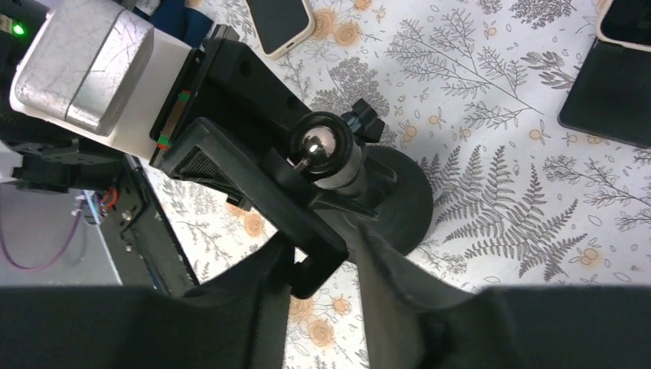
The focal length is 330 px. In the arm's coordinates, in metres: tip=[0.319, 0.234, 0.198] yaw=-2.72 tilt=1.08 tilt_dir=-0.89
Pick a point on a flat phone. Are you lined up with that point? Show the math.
Flat phone: pixel (280, 17)
Where the gripper would land if lowered vertically: (406, 232)
Offset right in the image ≈ -0.152 m
Offset up in the image ≈ 0.268 m
Image right, in the arm's axes = (cos(yaw), sin(yaw)) = (cos(-2.72), sin(-2.72)) = (-0.912, -0.409)
Image up, in the arm's axes = (-sin(yaw), cos(yaw)) = (0.409, -0.912)
Move = offset right * image right + offset up * image up = -0.152 * (-0.912, -0.409) + 0.268 * (0.409, -0.912) = (0.248, -0.182) m
Target = tip + move = (0.319, 0.234) + (0.248, -0.182) = (0.567, 0.052) m
Length of the move = sqrt(0.248^2 + (-0.182)^2) = 0.308 m
Lined up (within 0.02 m)? 0.308 >= 0.02, so no
